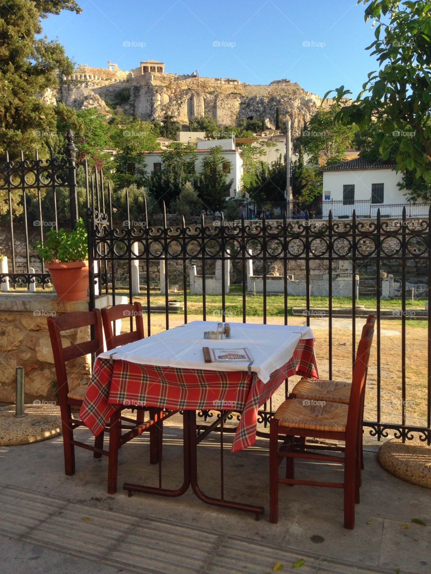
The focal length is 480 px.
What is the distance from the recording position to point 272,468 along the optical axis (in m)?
2.52

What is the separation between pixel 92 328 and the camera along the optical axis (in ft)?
13.8

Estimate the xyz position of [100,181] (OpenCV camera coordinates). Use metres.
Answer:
(-1.17, -1.08, 4.92)

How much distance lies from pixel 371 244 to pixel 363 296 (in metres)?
7.33

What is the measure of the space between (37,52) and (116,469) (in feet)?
63.9

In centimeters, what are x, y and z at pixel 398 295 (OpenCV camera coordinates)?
(740, 34, 1952)

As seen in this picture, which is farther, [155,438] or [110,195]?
[110,195]

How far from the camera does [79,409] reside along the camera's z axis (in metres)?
4.23

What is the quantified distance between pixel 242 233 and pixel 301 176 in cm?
3549

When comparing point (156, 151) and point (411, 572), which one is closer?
point (411, 572)

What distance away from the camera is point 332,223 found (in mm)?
3531

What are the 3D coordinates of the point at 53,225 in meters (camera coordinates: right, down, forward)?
(-1.71, -0.65, 5.09)

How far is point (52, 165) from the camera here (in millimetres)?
4555

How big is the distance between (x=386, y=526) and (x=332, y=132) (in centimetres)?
4836

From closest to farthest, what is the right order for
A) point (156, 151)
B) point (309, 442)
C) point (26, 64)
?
point (309, 442) < point (26, 64) < point (156, 151)

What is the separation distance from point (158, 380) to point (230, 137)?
54916 millimetres

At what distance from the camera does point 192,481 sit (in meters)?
2.69

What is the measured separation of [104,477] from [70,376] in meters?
1.60

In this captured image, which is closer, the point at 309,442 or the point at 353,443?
the point at 353,443

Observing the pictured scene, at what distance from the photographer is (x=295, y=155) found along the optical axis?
51.7 metres

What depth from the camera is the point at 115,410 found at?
284 cm

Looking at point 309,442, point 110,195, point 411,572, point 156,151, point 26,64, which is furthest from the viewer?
point 156,151

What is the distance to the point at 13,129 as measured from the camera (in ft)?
55.3
